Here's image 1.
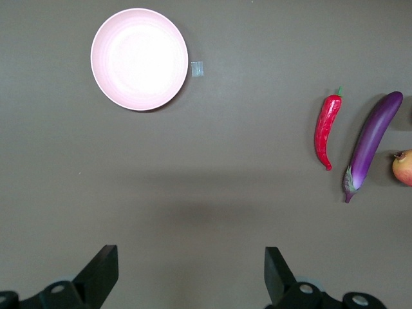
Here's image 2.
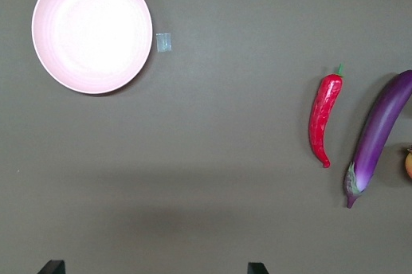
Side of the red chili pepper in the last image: right.
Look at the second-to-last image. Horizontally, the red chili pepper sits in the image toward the right.
